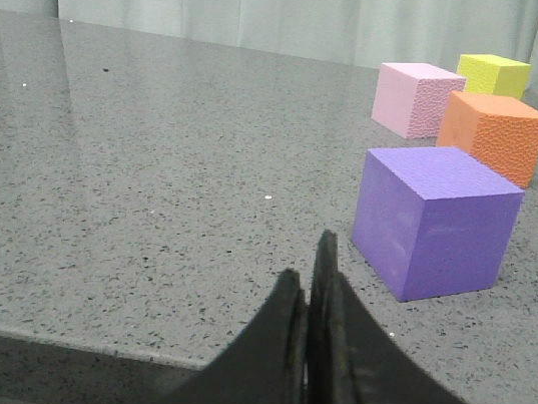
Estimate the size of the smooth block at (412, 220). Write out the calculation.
True size: about 8.2 cm
Edge pixels: (357, 211), (509, 238)
Size in the image = sqrt((509 - 357)^2 + (238 - 211)^2) = 154 px
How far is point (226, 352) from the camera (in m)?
0.081
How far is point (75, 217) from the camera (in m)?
0.280
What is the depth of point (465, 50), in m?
0.743
